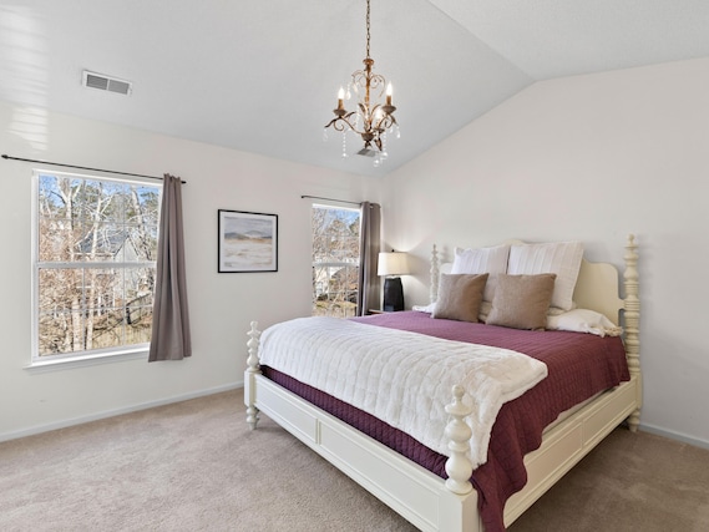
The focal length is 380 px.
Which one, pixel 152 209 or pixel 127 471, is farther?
pixel 152 209

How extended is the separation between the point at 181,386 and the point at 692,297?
4070 millimetres

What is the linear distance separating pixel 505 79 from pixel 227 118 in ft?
7.83

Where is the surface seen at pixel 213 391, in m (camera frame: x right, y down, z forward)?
(-1.33, 1.19, 3.68)

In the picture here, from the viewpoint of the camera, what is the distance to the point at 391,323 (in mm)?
2822

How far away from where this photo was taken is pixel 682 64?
2518mm

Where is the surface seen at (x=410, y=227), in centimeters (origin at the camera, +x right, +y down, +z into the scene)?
(68, -46, 453)

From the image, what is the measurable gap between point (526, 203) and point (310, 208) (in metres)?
2.23

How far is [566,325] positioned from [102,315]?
3623mm

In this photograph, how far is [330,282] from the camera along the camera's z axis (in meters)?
4.56

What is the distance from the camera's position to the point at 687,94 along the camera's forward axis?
250cm

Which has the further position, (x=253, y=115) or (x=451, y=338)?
(x=253, y=115)

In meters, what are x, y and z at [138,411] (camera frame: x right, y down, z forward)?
(-1.79, 1.21, 3.26)

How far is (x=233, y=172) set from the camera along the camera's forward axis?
3776 millimetres

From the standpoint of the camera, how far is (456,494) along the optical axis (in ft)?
4.43

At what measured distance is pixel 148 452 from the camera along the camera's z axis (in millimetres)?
2549

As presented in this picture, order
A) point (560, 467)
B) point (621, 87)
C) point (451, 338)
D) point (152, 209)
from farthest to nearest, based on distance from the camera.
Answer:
1. point (152, 209)
2. point (621, 87)
3. point (451, 338)
4. point (560, 467)

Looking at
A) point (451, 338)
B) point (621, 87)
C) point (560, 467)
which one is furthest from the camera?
point (621, 87)

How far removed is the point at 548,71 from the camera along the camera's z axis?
3.04 m

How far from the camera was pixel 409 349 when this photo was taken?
185cm

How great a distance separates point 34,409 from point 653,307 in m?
4.55

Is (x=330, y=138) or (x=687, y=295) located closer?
(x=687, y=295)

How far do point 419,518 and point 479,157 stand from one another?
3244 mm
